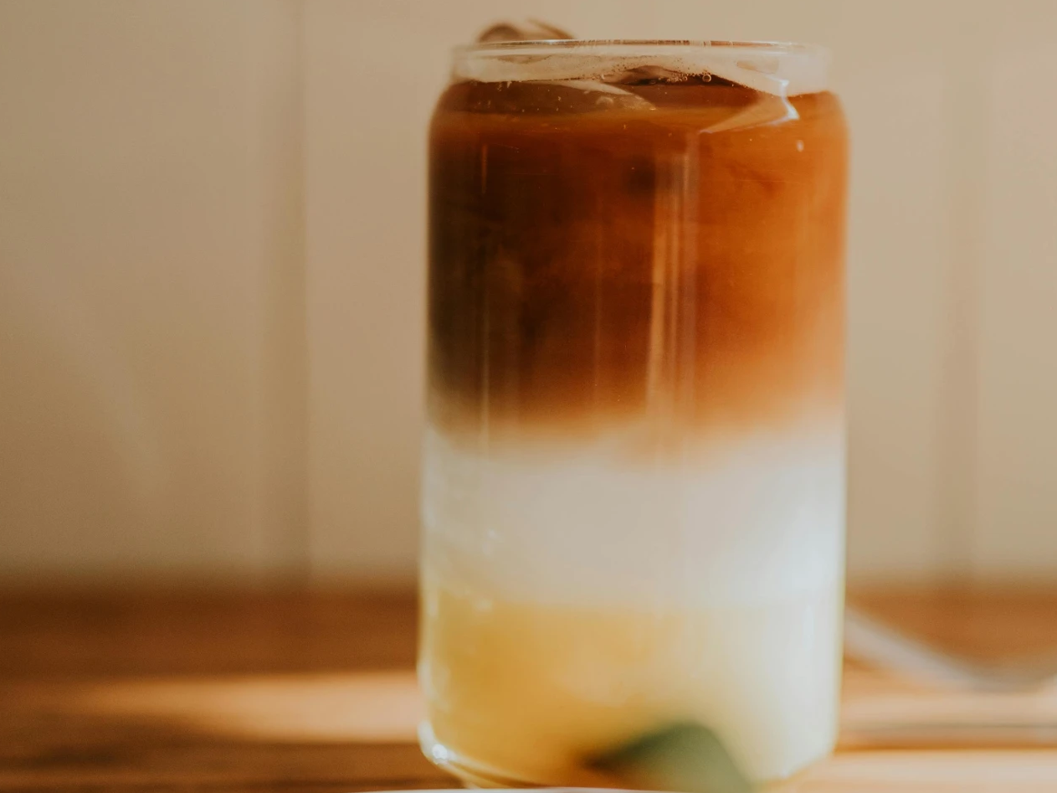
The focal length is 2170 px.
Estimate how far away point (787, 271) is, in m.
0.34
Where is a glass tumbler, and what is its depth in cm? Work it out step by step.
Position in the image: (633, 407)
Opposite edges: (592, 773), (651, 41)
Size in the image = √((651 - 592)² + (773 - 41)²) = 734 px
Actual size ≈ 11.6 cm
Distance = focal length · actual size / size in the image = 2170 · 11.6 / 734 = 34.3 cm
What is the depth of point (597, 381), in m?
0.34
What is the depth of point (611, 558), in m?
0.34
